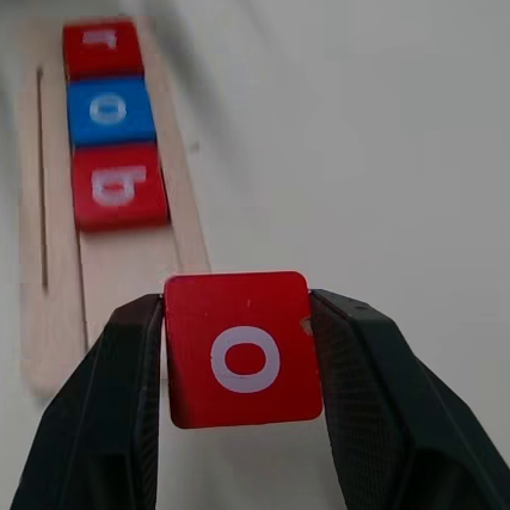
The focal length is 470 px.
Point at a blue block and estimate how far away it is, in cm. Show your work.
Location: (108, 109)
Endpoints: (68, 115), (150, 108)
Span in the image = √((150 - 68)² + (115 - 108)²) = 82 px
Actual span ≈ 3.0 cm
Distance = focal length · actual span / span in the image = 470 · 3.0 / 82 = 17.2 cm
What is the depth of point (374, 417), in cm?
6.6
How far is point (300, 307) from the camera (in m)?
0.098
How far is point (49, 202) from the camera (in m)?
0.164
